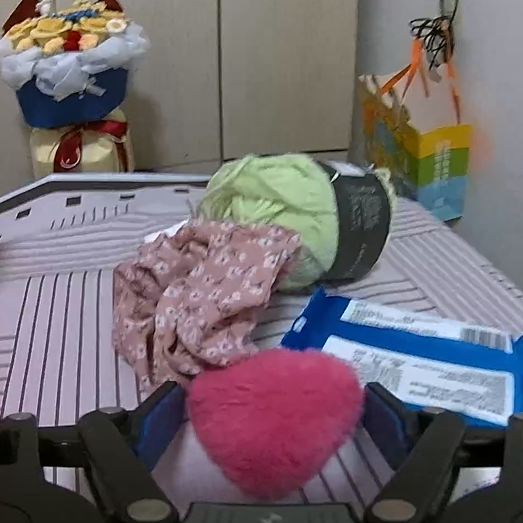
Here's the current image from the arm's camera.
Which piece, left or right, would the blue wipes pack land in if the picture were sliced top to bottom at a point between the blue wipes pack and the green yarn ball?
Right.
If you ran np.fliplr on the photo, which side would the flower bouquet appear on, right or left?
Right.
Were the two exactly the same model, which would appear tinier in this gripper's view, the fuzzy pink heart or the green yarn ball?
The green yarn ball.
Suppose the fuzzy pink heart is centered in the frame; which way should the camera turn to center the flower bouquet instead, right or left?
Left.
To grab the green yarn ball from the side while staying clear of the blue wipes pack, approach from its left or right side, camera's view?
Left.
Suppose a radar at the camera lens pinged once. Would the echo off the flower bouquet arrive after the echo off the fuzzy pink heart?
Yes.
